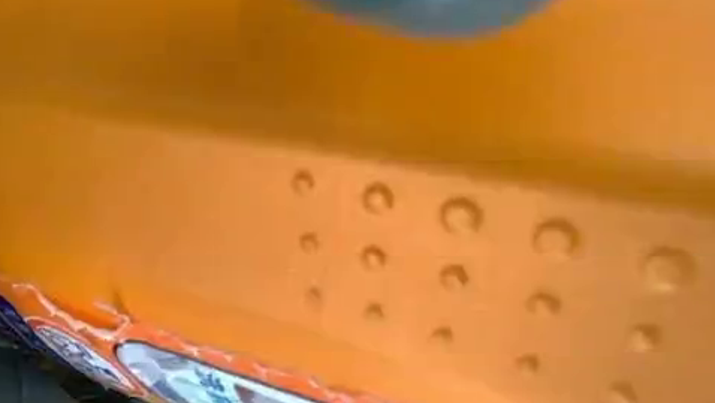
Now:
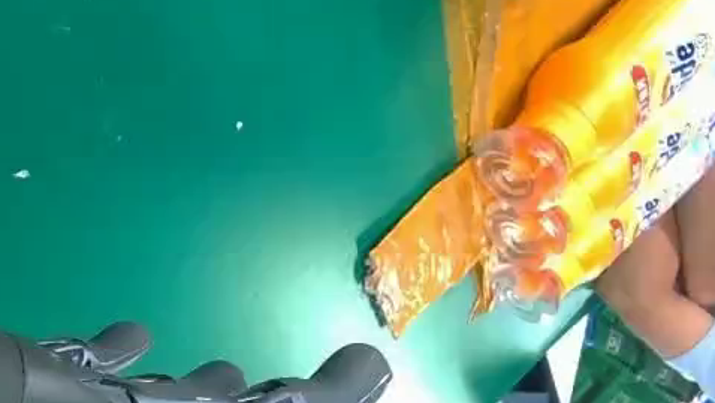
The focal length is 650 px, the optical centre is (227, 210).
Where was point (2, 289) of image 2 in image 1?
out of view
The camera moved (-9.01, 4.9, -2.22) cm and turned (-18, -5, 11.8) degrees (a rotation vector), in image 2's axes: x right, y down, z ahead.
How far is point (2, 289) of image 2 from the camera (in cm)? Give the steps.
Same point in image 1: out of view, so can't triangulate
Estimated depth ≈ 28.5 cm
